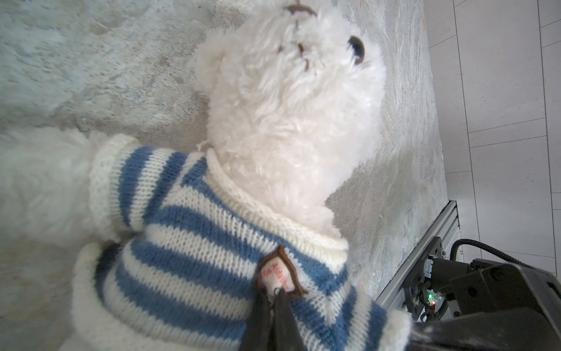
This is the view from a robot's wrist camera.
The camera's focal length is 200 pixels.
Input: does the gripper need to shift right to line up with the striped sweater located at [197, 237]
a: Yes b: No
Output: b
Input: What is the little brown-edged badge located at [278, 275]'s position relative to the fingertips, in the tool frame?
Output: 4 millimetres right / 20 millimetres up / 3 millimetres back.
Input: The striped sweater located at [197, 237] - up or down from the tool axis in the wrist image?
a: up b: down
Output: a
